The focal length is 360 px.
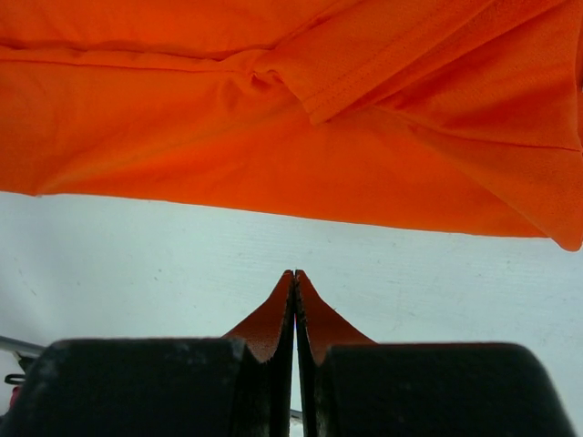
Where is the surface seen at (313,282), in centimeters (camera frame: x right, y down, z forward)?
(1.3, 5.0, 30.8)

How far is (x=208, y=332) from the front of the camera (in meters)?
0.38

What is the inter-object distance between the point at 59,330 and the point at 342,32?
531mm

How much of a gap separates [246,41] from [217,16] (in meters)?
0.02

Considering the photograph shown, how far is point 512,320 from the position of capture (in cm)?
27.0

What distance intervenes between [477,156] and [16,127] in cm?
37.0

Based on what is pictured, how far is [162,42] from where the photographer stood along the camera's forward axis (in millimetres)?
232

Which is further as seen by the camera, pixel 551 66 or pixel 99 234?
pixel 99 234

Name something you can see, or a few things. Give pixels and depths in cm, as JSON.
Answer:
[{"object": "t-shirt", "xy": [273, 137], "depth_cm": 24.6}]

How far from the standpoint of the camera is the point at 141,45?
23.8 cm

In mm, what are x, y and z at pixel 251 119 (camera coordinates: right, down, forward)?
(-31, -70, 238)

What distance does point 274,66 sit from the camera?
0.642ft

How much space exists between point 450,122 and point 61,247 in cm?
40.5

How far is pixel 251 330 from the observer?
0.279 feet

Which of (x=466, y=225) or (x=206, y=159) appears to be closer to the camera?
(x=466, y=225)

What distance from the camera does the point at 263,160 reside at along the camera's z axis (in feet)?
0.84

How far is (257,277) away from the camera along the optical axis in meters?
0.33

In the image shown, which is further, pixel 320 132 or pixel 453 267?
pixel 453 267
